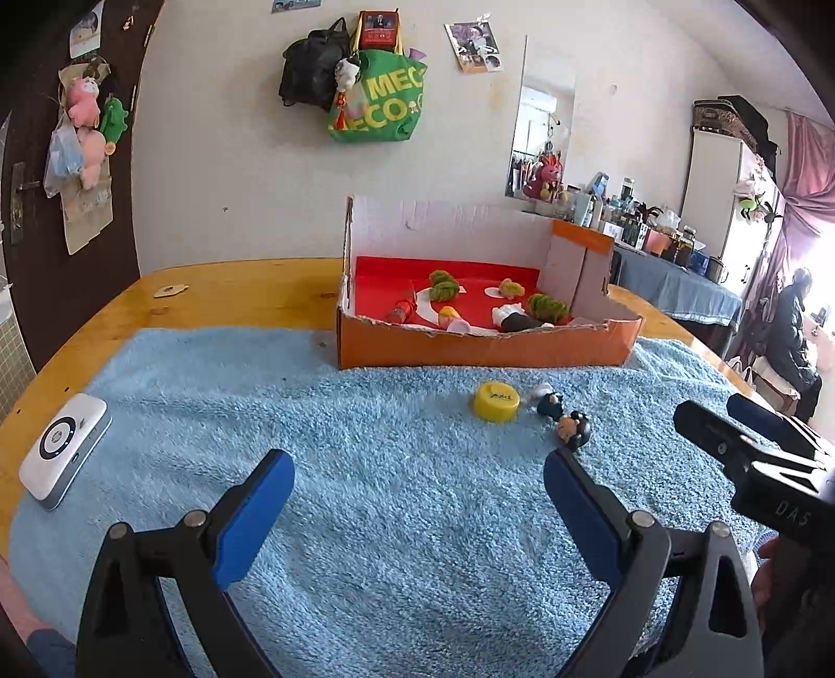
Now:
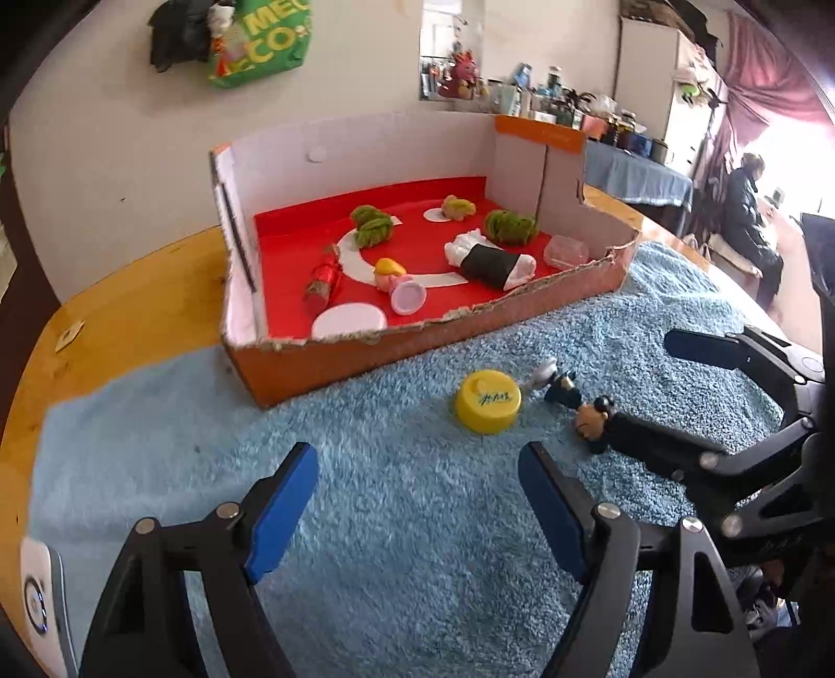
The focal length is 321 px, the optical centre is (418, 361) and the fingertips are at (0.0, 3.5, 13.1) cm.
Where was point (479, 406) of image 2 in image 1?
[488, 398]
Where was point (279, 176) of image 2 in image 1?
[381, 232]
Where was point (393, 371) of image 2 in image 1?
[437, 369]
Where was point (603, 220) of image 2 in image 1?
[618, 309]
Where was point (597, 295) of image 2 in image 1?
[603, 365]
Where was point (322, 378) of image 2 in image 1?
[390, 359]
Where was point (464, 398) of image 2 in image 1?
[480, 393]
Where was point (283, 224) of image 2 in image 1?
[377, 269]
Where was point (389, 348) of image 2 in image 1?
[439, 348]
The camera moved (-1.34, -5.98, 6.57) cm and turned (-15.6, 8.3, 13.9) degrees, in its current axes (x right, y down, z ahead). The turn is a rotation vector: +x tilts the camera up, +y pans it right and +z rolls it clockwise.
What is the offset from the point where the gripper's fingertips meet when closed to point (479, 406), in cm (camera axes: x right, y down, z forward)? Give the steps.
Match in image 1: (488, 398)
Lens distortion: small
Without the rotation = (488, 398) rotated by (15.6, -8.3, -13.9) degrees = (437, 299)
Disparity in y = 299 - 406 = -107 px
Pixels from centre = 299 - 361 = -62 px
Depth = (focal length · move down - pixels from centre · move ahead) / disparity = (321 · (-5.98) - (-62) · 6.57) / (-107) = (-1919.58 - (-407.34)) / (-107) = -1512.24 / (-107) = 14.1 cm
Right of the camera = (x - centre x) · depth / focal length = (479 - 418) · 14.1 / 321 = 2.7 cm
Down from the camera = (y - centre y) · depth / focal length = (406 - 361) · 14.1 / 321 = 2.0 cm
From the fingertips = (right, down, depth) - fingertips = (2.7, 2.0, 14.1) - (0.0, 3.5, 13.1) = (2.7, -1.5, 1.0) cm
Between the fingers? maybe
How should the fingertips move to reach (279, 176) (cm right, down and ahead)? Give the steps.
Match in image 1: (381, 232)
Lens distortion: too large to triangulate
Estimated depth ≈ 23.5 cm
Right of the camera ≈ -12.6 cm
Down from the camera ≈ -16.9 cm
From the fingertips = (right, down, depth) - fingertips = (-12.6, -16.9, 23.5) - (0.0, 3.5, 13.1) = (-12.6, -20.4, 10.4) cm
Between the fingers? no
